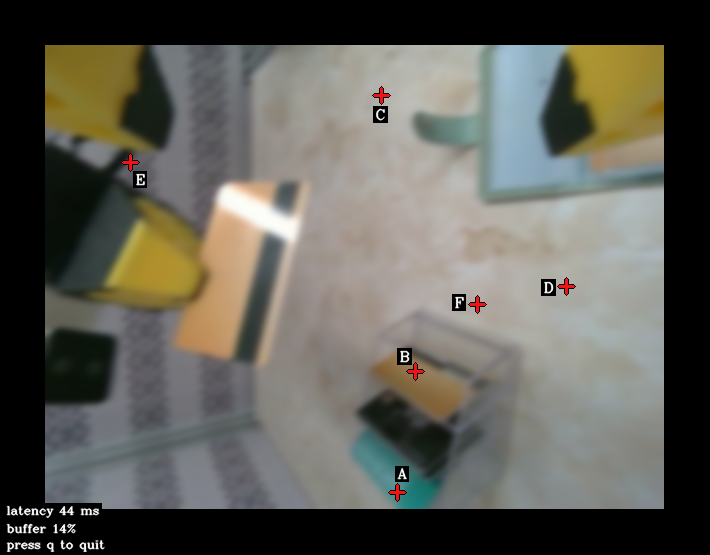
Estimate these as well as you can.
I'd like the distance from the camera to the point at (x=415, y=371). 293 mm
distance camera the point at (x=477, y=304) 286 mm
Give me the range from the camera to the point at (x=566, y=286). 227 mm
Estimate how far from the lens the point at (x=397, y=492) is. 266 mm
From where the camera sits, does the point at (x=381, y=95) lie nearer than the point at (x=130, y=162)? Yes
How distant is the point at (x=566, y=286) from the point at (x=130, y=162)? 731 mm
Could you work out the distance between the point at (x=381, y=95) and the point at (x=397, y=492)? 348 mm
